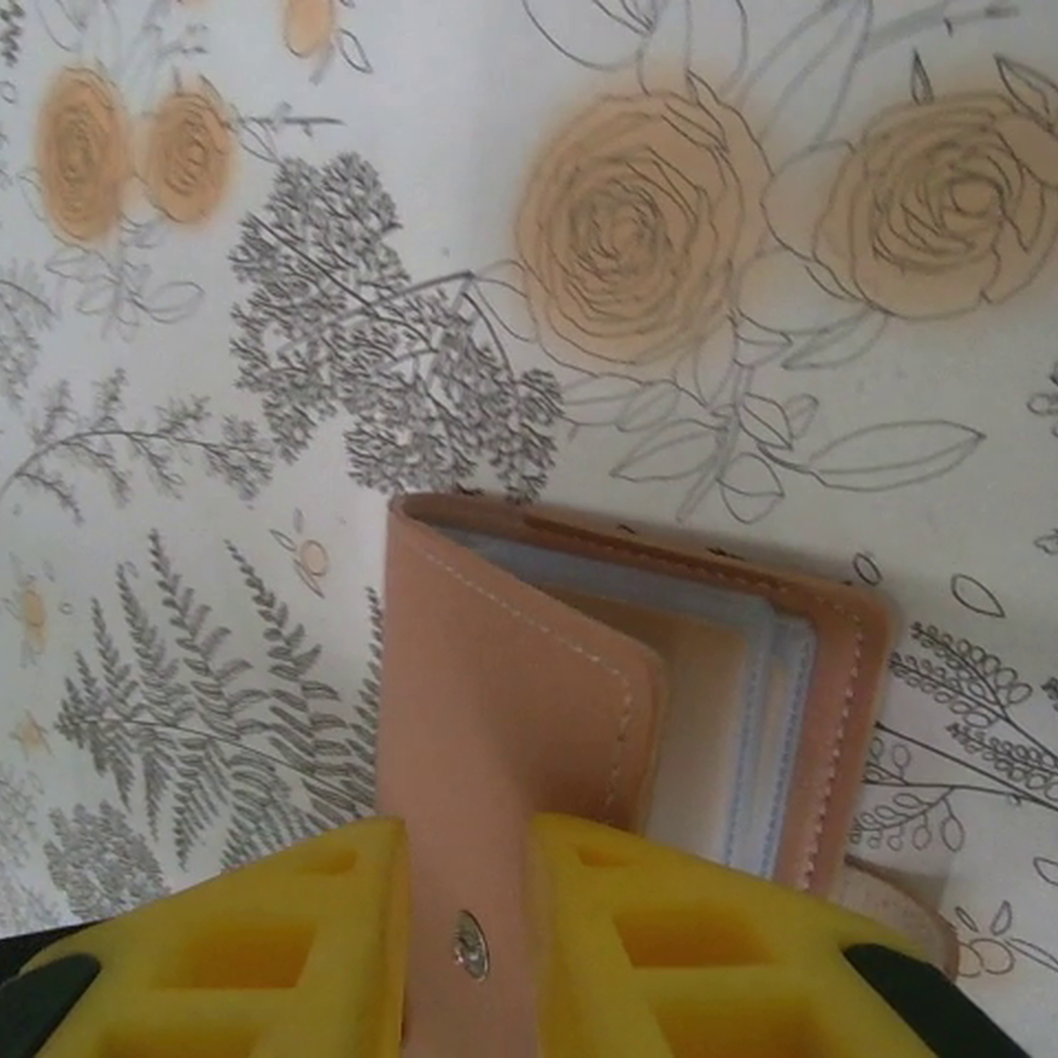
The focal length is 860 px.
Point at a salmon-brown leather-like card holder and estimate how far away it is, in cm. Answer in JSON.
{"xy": [649, 710], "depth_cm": 8.7}
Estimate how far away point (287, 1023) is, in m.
0.06
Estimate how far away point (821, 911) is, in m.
0.07
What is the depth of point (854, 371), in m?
0.11
